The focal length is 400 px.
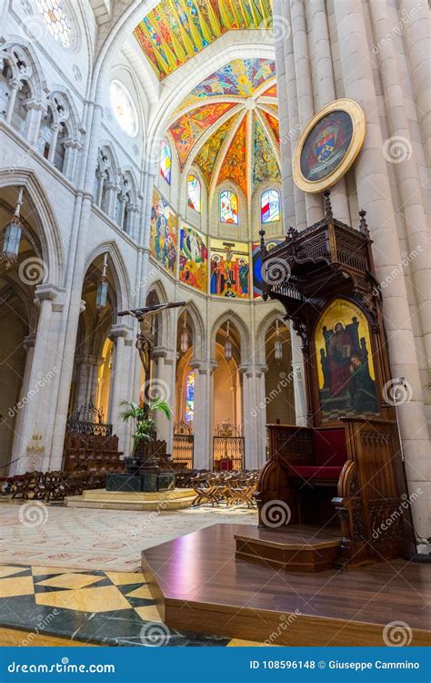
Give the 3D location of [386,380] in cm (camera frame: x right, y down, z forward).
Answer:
(187, 42, 437)

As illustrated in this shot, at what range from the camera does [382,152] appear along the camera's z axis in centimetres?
523

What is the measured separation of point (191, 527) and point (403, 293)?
4.27 metres

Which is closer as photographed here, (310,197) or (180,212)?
(310,197)

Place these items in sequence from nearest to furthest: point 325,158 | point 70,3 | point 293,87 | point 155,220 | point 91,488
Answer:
point 325,158
point 293,87
point 91,488
point 70,3
point 155,220

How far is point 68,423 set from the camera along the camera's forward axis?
12992 mm

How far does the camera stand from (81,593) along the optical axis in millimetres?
2658

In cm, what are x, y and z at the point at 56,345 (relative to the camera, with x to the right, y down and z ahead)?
(-466, 12, 1177)

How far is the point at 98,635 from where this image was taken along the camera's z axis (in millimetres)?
1978

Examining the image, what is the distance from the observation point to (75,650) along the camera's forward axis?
191cm

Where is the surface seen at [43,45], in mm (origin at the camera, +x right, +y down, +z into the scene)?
(-5305, -9085, 12336)

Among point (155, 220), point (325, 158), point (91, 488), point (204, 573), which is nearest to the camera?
point (204, 573)

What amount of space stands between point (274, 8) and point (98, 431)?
12.9 metres

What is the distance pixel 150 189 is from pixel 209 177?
7.48m

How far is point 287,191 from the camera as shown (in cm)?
720

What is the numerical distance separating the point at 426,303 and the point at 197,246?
18.7 m

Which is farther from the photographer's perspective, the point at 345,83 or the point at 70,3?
the point at 70,3

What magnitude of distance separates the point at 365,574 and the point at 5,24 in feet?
48.6

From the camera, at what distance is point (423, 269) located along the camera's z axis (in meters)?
4.71

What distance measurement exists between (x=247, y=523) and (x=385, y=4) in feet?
27.0

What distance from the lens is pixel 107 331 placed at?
20.6 meters

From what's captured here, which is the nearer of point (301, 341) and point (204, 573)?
point (204, 573)

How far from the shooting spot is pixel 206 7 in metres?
17.7
